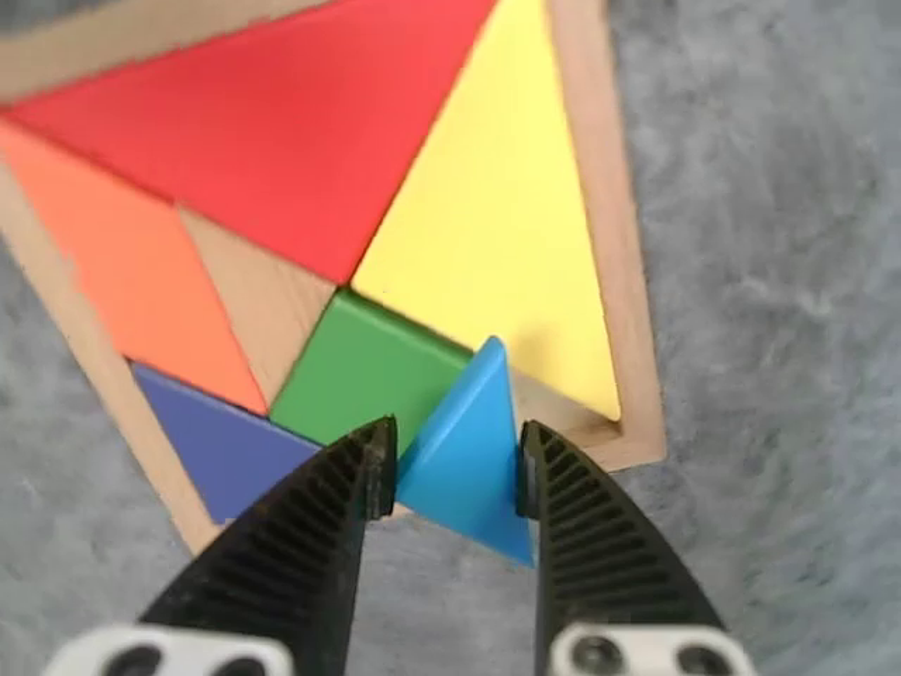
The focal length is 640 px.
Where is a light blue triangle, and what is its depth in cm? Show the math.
Pixel: (465, 457)
Edge pixels: (398, 468), (517, 451)
Size in the image = √((517 - 398)² + (468 - 451)²) = 120 px
Physical size ≈ 2.2 cm
Depth = focal length · physical size / size in the image = 640 · 2.2 / 120 = 11.7 cm
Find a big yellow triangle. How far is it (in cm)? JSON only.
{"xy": [507, 227], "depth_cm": 13.4}
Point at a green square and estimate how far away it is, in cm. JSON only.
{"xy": [359, 382], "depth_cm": 14.7}
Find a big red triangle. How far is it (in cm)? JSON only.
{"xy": [283, 127], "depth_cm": 12.0}
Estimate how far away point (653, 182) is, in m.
0.139
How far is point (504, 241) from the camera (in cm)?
13.5
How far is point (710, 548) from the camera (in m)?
0.189
